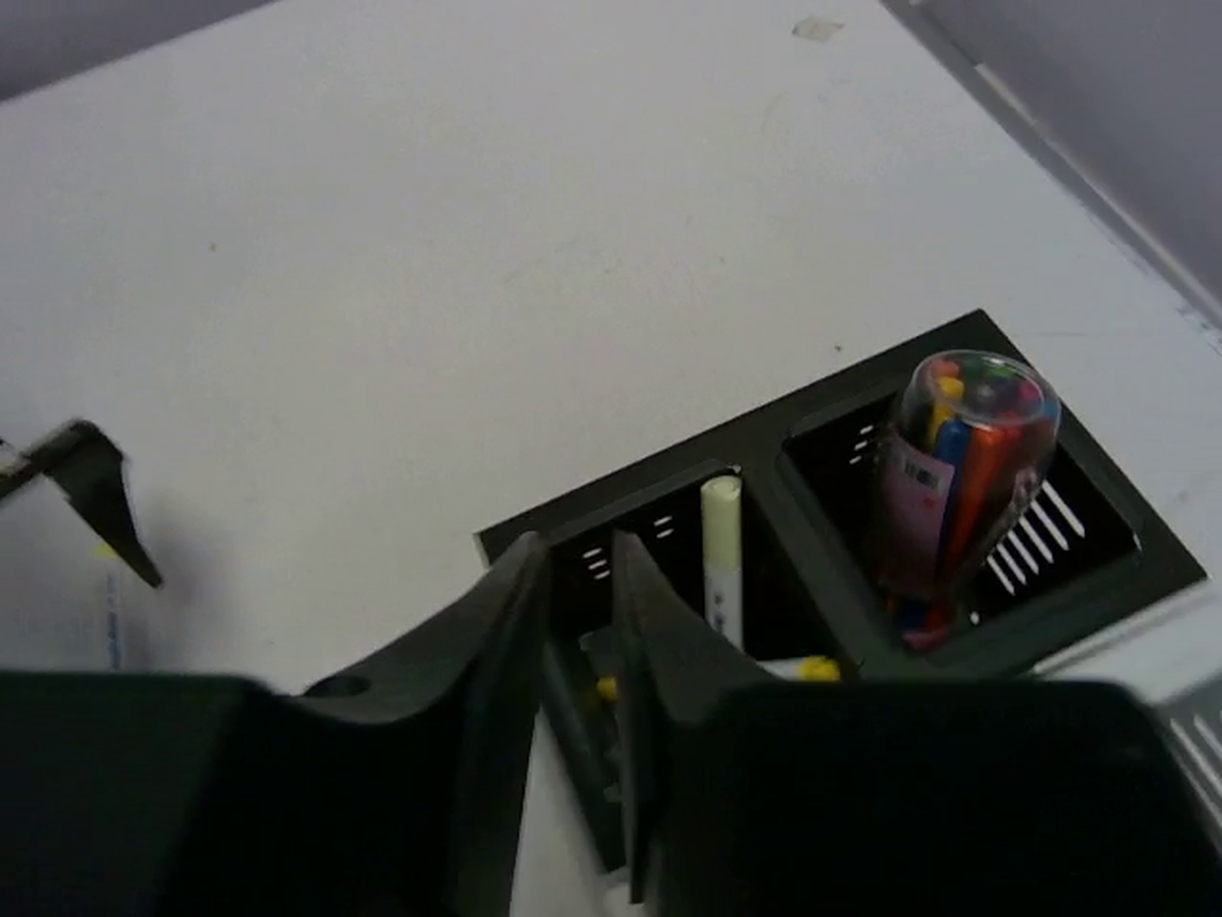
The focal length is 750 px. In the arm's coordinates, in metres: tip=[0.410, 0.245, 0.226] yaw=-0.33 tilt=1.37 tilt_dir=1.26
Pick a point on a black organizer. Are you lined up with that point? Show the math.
Black organizer: pixel (1093, 554)
Spot straight below the gripper: (650, 725)
Gap right in the picture ≈ 0.149 m
Gap up in the picture ≈ 0.032 m
Picture right, in the arm's axes = (cos(yaw), sin(yaw)) = (cos(-0.33), sin(-0.33)) = (0.946, -0.324)
Picture up, in the arm's axes = (-sin(yaw), cos(yaw)) = (0.324, 0.946)
Move = gap right × picture right + gap up × picture up = 0.149 × (0.946, -0.324) + 0.032 × (0.324, 0.946) = (0.151, -0.018) m
New position = tip + move = (0.410, 0.245) + (0.151, -0.018) = (0.561, 0.227) m
Length of the move = √(0.151² + (-0.018)²) = 0.152 m
Lined up (within 0.02 m)? 0.152 ≥ 0.02, so no
